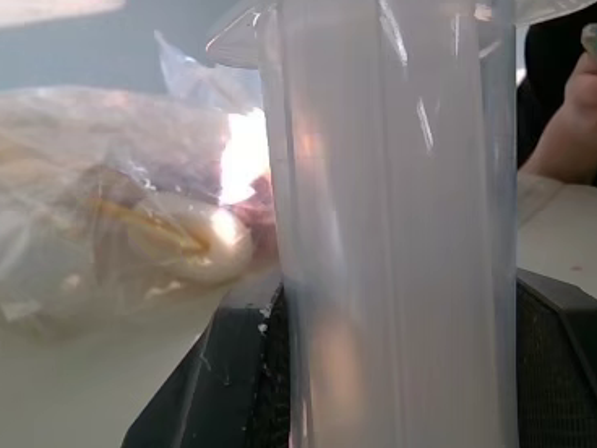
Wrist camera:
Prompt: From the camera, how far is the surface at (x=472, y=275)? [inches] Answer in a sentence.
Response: The estimated depth of the surface at (x=472, y=275) from the camera is 3.3 inches.

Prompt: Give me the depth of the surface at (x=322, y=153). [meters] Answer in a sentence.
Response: The surface at (x=322, y=153) has a depth from the camera of 0.088 meters.

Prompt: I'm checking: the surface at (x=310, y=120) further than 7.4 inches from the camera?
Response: no

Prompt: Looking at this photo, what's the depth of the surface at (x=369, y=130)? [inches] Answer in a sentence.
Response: The surface at (x=369, y=130) sits 3.3 inches from the camera.

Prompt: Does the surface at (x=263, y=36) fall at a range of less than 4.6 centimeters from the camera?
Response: no

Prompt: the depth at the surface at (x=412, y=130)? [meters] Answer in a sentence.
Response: Relative to the camera, the surface at (x=412, y=130) sits at a depth of 0.083 meters.

